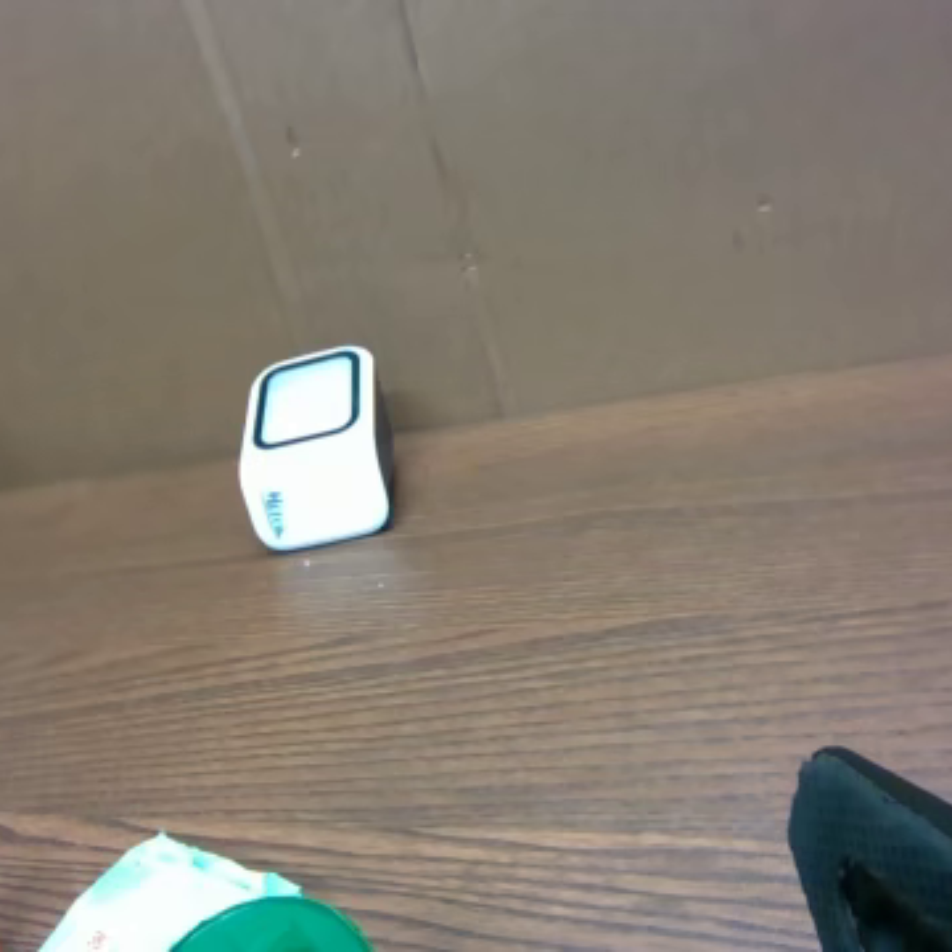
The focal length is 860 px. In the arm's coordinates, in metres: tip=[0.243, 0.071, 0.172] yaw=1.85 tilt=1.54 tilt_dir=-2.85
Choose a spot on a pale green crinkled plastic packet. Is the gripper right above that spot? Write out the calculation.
Pale green crinkled plastic packet: pixel (167, 887)
Where the gripper would land: below the image
Offset right in the image ≈ -0.122 m
Offset up in the image ≈ 0.126 m
Image right, in the arm's axes = (cos(yaw), sin(yaw)) = (cos(1.85), sin(1.85)) = (-0.276, 0.961)
Image up, in the arm's axes = (-sin(yaw), cos(yaw)) = (-0.961, -0.276)
Move = offset right · image right + offset up · image up = -0.122 · (-0.276, 0.961) + 0.126 · (-0.961, -0.276) = (-0.087, -0.152) m
Goal = tip + move = (0.243, 0.071) + (-0.087, -0.152) = (0.156, -0.081) m
Distance to move = √((-0.087)² + (-0.152)²) = 0.175 m
Lined up (within 0.02 m)? 0.175 ≥ 0.02, so no
